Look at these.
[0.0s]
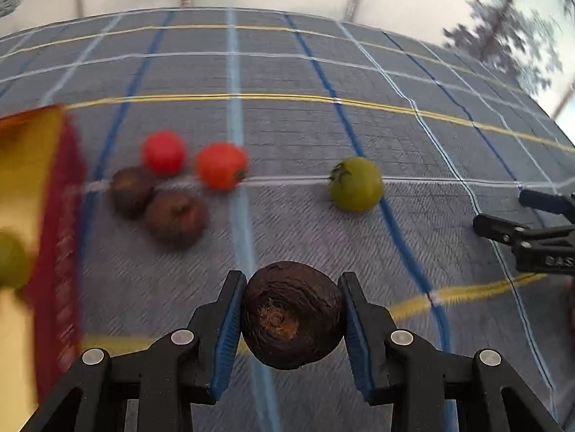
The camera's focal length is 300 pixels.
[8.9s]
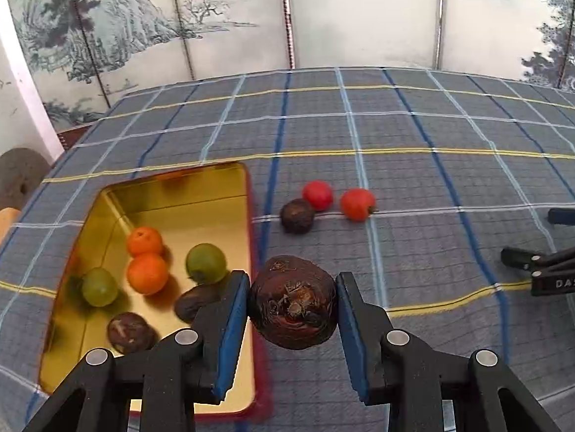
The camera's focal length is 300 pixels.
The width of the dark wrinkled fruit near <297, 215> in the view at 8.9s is 1.3 inches.
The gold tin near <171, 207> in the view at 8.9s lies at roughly 13.2 inches from the camera.
